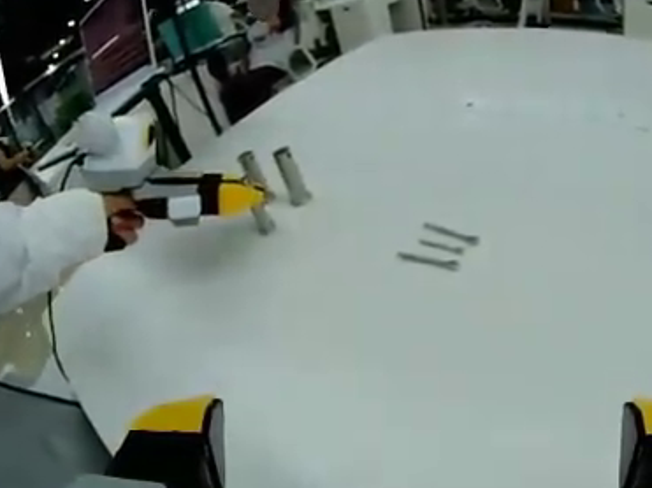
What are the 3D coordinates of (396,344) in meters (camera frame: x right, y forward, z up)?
(0.046, 0.243, -0.068)

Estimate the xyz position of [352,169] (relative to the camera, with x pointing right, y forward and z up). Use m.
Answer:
(0.030, 0.440, 0.089)

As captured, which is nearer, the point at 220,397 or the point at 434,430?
the point at 434,430

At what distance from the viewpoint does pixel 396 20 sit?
3380mm

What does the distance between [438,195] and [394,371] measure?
0.619 ft

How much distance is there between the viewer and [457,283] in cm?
26.3

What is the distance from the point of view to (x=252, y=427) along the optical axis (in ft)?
0.760

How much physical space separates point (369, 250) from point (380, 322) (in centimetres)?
7.8

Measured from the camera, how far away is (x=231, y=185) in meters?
0.350

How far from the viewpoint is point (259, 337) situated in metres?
0.291

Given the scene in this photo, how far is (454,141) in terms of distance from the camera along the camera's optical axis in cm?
42.0

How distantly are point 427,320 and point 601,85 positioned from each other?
508mm

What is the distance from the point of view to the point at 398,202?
14.21 inches

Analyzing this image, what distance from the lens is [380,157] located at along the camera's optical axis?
44.2 cm

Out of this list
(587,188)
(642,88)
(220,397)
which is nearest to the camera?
(220,397)

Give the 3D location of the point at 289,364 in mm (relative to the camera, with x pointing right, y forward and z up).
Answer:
(-29, 261, -86)

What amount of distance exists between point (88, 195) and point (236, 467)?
0.854ft

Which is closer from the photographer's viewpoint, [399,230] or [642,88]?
[399,230]

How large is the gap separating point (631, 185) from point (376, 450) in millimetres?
325

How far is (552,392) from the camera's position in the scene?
0.176 metres

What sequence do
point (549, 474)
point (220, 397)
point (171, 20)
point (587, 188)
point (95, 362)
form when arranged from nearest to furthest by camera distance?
point (549, 474)
point (220, 397)
point (587, 188)
point (95, 362)
point (171, 20)

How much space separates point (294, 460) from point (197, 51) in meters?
1.979
